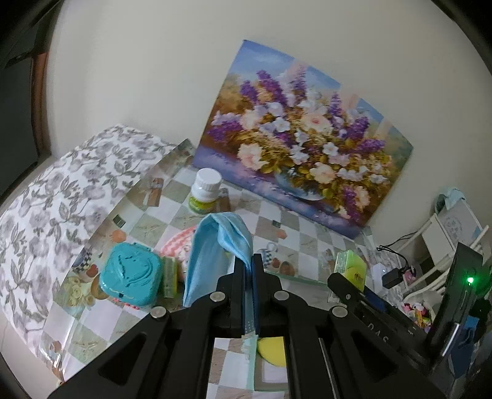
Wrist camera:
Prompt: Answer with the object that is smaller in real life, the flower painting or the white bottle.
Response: The white bottle.

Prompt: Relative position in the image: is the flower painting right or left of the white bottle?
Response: Right.

